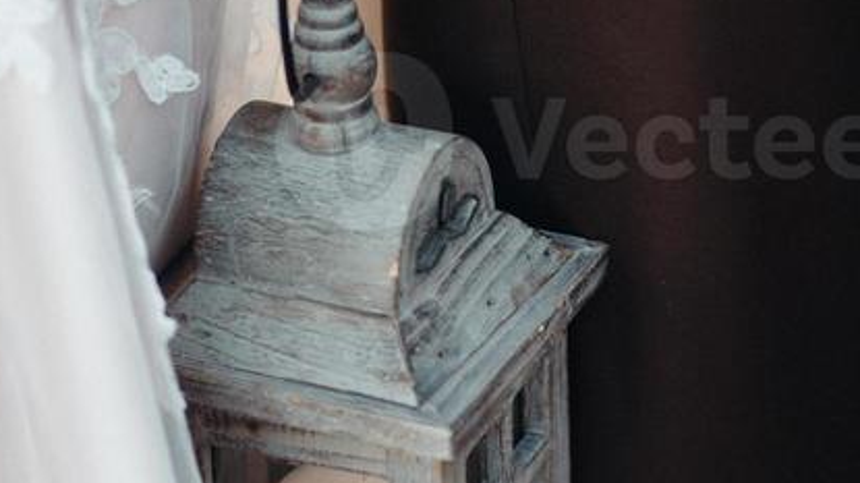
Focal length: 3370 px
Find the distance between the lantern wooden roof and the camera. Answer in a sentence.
Measured from the camera, the lantern wooden roof is 40.4 inches away.
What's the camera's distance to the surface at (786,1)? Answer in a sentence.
In camera coordinates, the surface at (786,1) has a depth of 42.3 inches.
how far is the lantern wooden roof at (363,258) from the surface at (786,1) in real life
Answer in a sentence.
The surface at (786,1) and the lantern wooden roof at (363,258) sit about 6.5 inches from each other.
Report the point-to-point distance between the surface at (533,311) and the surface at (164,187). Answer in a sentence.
The 3D distance between the surface at (533,311) and the surface at (164,187) comes to 4.9 inches.
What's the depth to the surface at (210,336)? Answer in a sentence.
The distance from the camera to the surface at (210,336) is 41.3 inches.
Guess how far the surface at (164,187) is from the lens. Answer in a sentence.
Measured from the camera, the surface at (164,187) is 42.7 inches away.
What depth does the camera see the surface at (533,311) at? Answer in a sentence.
The surface at (533,311) lies at roughly 41.9 inches from the camera.
